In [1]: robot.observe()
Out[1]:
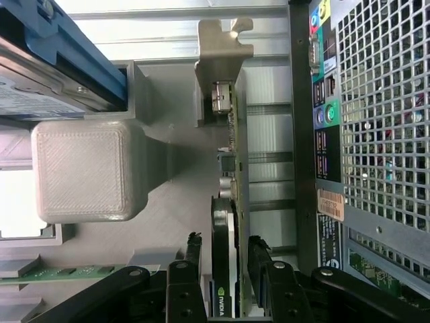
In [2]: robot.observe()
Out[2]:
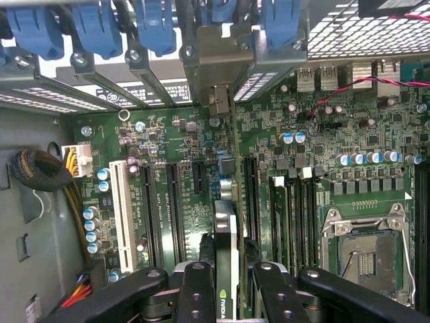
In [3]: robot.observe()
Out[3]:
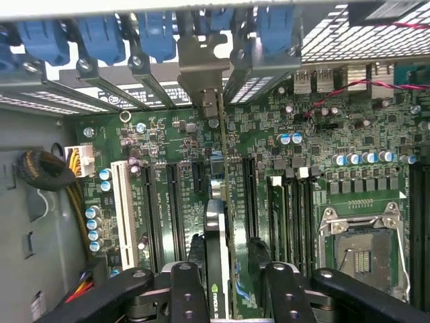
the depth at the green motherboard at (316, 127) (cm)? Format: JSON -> {"answer_cm": 21.7}
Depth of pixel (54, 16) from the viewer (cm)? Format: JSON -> {"answer_cm": 6.4}
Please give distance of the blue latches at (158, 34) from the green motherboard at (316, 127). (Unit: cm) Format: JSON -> {"answer_cm": 16.4}
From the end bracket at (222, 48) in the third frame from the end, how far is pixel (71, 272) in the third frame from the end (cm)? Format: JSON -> {"answer_cm": 19.2}
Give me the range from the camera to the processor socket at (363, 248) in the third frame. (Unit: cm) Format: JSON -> {"answer_cm": 22.8}
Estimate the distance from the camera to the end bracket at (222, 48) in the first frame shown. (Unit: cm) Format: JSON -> {"answer_cm": 9.1}
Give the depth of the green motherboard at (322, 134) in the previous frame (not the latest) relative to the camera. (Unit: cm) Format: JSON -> {"answer_cm": 21.3}
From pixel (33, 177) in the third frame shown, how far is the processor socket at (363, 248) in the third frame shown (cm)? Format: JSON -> {"answer_cm": 25.4}
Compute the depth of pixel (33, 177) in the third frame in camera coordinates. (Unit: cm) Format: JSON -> {"answer_cm": 14.9}
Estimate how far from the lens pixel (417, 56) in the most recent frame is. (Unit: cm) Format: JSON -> {"answer_cm": 18.3}
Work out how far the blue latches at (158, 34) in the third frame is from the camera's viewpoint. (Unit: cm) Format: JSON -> {"answer_cm": 9.0}
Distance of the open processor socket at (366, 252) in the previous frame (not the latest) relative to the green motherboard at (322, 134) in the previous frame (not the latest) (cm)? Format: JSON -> {"answer_cm": 10.7}
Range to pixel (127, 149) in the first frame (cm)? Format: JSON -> {"answer_cm": 7.2}
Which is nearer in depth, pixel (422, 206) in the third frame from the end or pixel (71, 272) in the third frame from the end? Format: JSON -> {"answer": "pixel (422, 206) in the third frame from the end"}
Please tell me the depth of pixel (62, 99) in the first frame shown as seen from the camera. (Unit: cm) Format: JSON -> {"answer_cm": 13.7}
